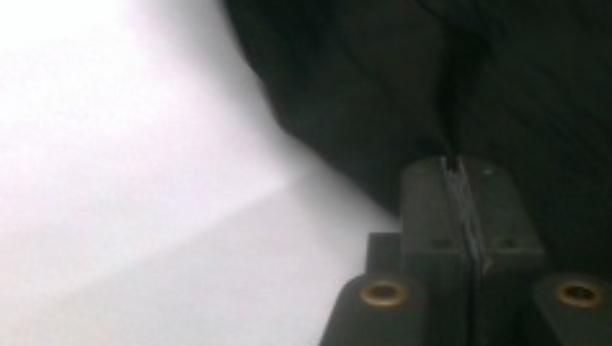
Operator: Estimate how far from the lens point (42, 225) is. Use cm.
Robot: 11.3 centimeters from the camera.
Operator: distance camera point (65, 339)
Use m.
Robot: It's 0.104 meters away.
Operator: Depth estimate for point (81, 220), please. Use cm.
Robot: 11.4 centimeters.
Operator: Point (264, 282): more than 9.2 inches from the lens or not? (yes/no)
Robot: No.
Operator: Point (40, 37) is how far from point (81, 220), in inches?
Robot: They're about 1.8 inches apart.
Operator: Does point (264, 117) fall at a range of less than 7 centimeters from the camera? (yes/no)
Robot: No.
